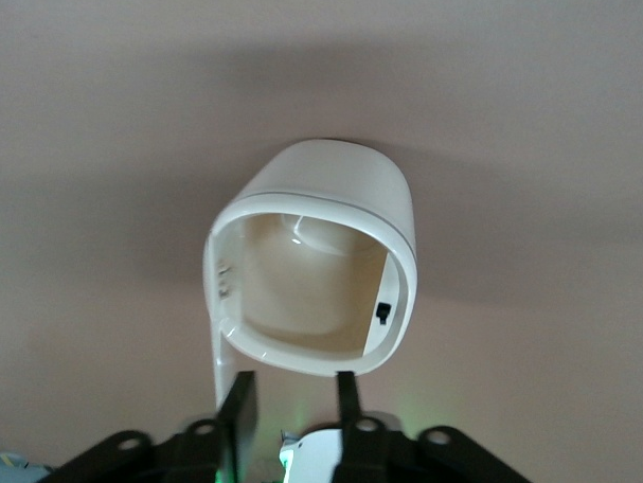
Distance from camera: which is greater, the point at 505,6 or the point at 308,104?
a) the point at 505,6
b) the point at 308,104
b)
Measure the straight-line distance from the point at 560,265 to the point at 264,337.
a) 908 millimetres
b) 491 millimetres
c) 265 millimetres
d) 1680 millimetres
c)
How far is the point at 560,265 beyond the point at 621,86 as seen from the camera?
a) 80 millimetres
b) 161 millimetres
a)
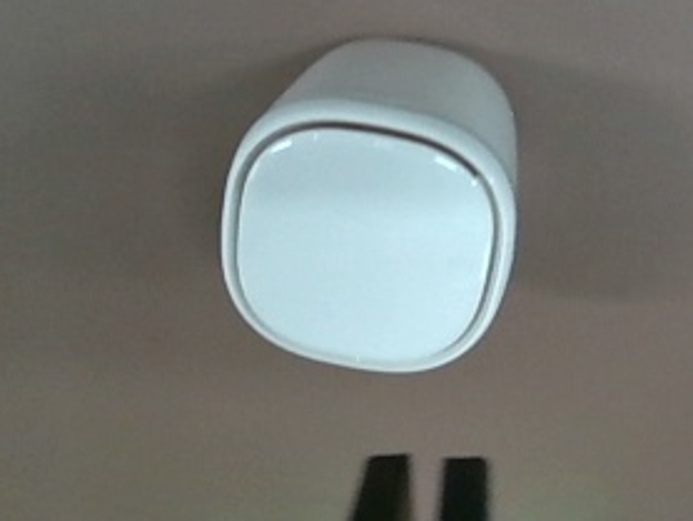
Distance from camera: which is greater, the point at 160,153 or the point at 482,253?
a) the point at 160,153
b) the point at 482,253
a)
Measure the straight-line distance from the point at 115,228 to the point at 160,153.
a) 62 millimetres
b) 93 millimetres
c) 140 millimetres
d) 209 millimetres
a)
